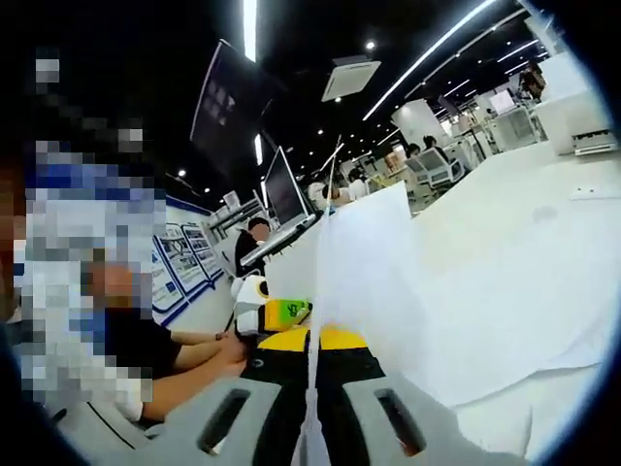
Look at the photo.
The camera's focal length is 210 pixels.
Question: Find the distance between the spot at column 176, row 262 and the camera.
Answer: 2.31 metres.

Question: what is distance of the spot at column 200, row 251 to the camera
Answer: 3.34 metres.

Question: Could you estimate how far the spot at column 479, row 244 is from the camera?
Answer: 0.23 metres.

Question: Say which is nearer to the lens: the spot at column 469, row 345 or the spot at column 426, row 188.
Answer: The spot at column 469, row 345.

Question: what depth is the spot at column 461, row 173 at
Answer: 2.22 metres.

